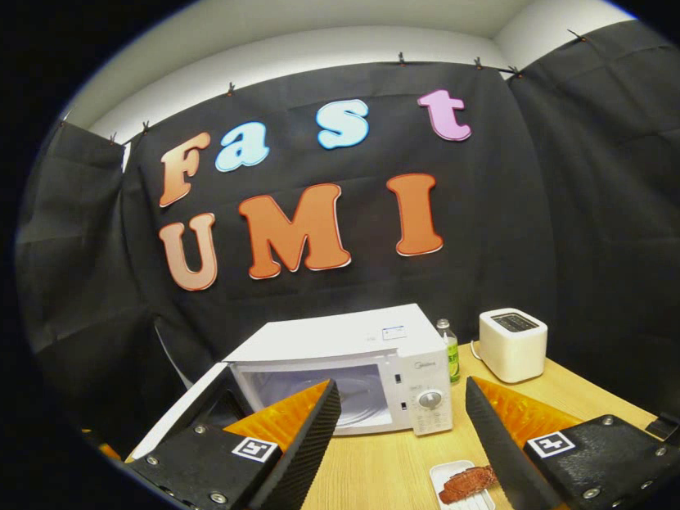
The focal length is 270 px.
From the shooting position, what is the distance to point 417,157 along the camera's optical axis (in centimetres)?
86.9

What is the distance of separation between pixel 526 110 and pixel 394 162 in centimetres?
75.2

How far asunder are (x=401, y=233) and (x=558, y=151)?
0.78m

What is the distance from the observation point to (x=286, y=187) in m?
0.90

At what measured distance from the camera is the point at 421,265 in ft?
2.89

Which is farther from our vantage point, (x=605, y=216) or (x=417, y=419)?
(x=605, y=216)

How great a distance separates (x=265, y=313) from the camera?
0.93 meters

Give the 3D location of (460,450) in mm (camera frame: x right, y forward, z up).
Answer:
(193, 311, -410)

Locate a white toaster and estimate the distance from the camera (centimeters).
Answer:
(513,344), 46.6 centimeters

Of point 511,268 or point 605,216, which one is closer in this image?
point 605,216

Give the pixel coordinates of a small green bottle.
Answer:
(451, 349)

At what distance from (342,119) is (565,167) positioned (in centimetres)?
90.6

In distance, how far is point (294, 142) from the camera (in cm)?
89.6

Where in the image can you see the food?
(467, 481)

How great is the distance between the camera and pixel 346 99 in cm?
87.8

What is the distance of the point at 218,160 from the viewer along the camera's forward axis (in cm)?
92.0

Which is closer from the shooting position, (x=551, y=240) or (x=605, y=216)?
(x=605, y=216)

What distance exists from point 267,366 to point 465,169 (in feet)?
3.15

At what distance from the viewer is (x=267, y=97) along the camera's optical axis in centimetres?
89.8

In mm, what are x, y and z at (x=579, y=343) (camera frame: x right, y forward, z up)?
(934, 654, -404)
